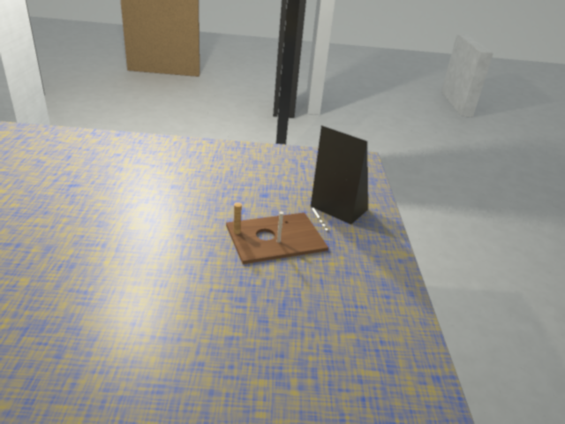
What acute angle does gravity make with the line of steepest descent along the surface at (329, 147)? ~0 degrees
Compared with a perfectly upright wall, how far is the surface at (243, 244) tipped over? ~90 degrees
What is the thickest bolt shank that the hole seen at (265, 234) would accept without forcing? ~1.6 in
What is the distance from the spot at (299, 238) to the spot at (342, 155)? ~7.7 in
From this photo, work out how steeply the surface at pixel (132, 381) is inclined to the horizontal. ~0 degrees
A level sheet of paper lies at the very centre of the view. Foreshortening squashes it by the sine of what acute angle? ~33 degrees
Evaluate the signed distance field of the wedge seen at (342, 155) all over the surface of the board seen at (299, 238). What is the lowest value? ~1.6 in
